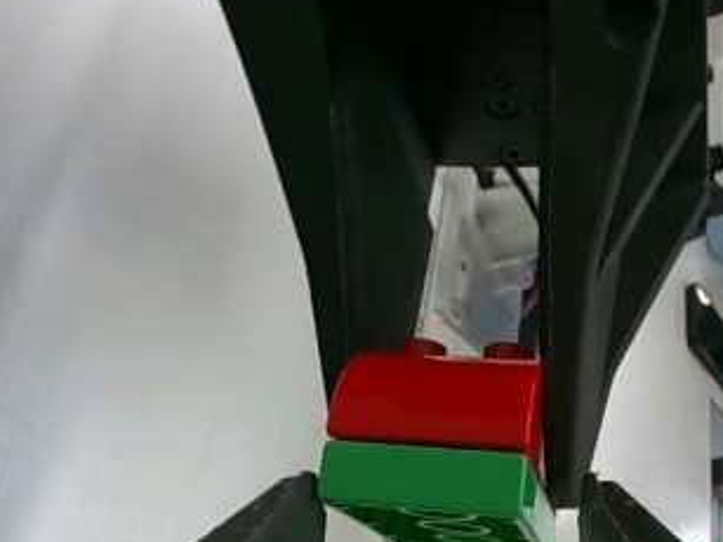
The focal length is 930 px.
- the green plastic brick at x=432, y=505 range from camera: 13.5 centimetres
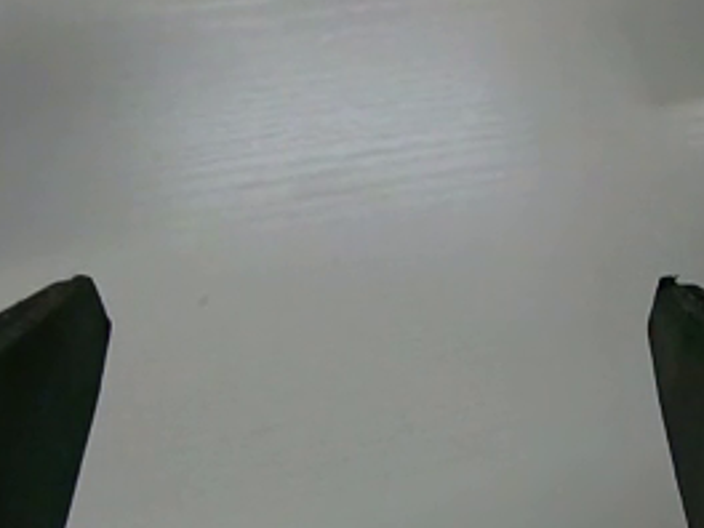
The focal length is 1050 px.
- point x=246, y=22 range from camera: 24.6 centimetres
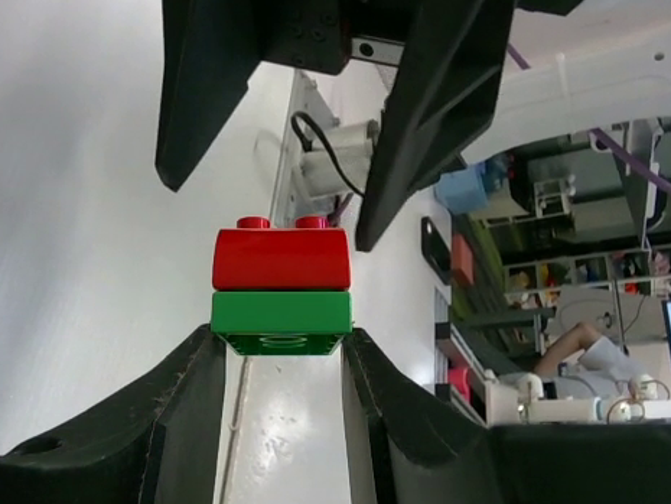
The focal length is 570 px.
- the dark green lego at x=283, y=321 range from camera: 12.8 centimetres
